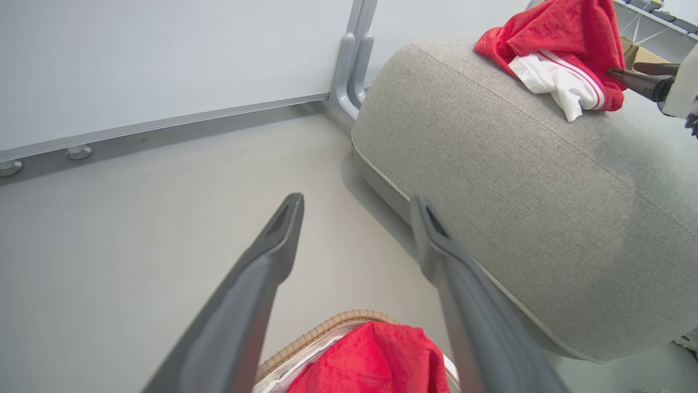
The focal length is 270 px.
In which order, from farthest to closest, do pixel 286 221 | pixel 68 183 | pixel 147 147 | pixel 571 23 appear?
pixel 147 147, pixel 68 183, pixel 571 23, pixel 286 221

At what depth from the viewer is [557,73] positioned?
32.7cm

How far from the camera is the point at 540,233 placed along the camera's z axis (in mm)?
340

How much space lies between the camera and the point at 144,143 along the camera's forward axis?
543 mm

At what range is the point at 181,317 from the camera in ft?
1.186

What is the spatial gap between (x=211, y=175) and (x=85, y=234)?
21.8 cm

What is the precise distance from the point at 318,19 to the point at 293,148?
28.9cm

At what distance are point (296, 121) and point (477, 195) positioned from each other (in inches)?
20.68

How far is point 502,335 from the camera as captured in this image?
0.187 feet

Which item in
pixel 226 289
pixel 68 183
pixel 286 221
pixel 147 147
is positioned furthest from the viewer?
pixel 147 147

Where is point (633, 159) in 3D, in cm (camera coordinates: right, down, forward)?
(33.6, -3.3, 29.9)

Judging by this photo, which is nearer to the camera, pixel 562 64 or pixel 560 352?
pixel 562 64

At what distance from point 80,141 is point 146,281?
270 mm

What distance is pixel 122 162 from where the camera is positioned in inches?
19.52

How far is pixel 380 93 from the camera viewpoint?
45.9cm

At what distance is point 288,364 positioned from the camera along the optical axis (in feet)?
0.858

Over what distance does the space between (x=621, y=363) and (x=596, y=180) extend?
19.19 inches

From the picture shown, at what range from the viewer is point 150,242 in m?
0.415

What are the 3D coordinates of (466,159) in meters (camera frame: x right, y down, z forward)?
(0.166, -0.040, 0.376)

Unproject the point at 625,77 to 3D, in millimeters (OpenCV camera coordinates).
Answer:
(339, -135, 307)

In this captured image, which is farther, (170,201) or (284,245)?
(170,201)

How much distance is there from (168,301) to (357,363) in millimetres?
287

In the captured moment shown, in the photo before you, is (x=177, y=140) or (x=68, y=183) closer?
(x=68, y=183)
